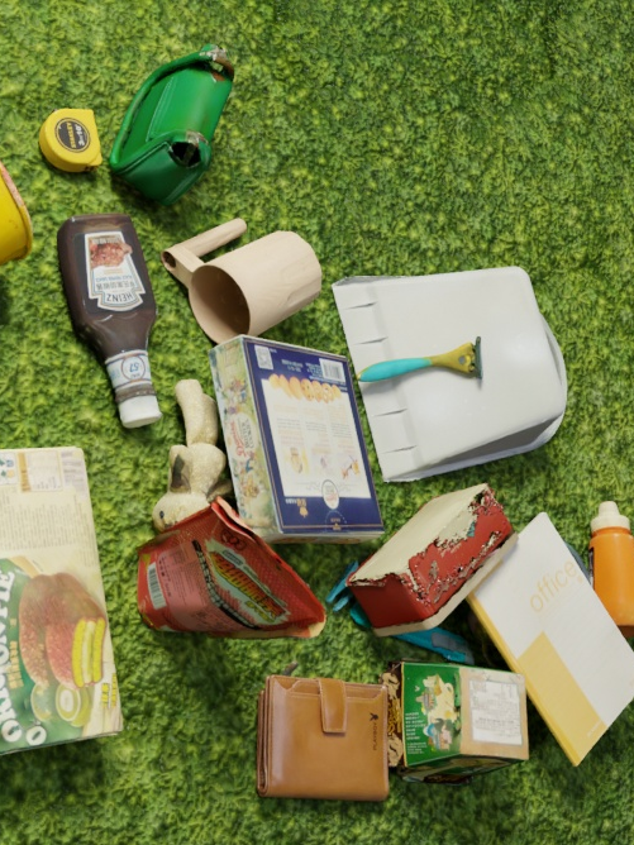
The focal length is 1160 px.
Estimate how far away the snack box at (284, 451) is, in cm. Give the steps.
Opposite edges: (275, 341), (315, 542)
True span ≈ 18.9 cm
Span in pixels = √((315 - 275)² + (542 - 341)²) = 205 px
Depth = focal length × true span / span in pixels = 1160 × 18.9 / 205 = 106.9 cm
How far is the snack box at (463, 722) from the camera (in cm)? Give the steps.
Opposite edges: (387, 722), (527, 722)
True span ≈ 13.0 cm
Span in pixels = 527 - 387 = 140 px
Depth = focal length × true span / span in pixels = 1160 × 13.0 / 140 = 107.7 cm
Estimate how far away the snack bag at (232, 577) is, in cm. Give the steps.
Opposite edges: (137, 601), (321, 602)
True span ≈ 14.9 cm
Span in pixels = √((321 - 137)² + (602 - 601)²) = 184 px
Depth = focal length × true span / span in pixels = 1160 × 14.9 / 184 = 93.9 cm
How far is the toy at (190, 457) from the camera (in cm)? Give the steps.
Opposite edges: (193, 378), (164, 531)
True span ≈ 14.0 cm
Span in pixels = √((193 - 164)² + (531 - 378)²) = 156 px
Depth = focal length × true span / span in pixels = 1160 × 14.0 / 156 = 104.1 cm
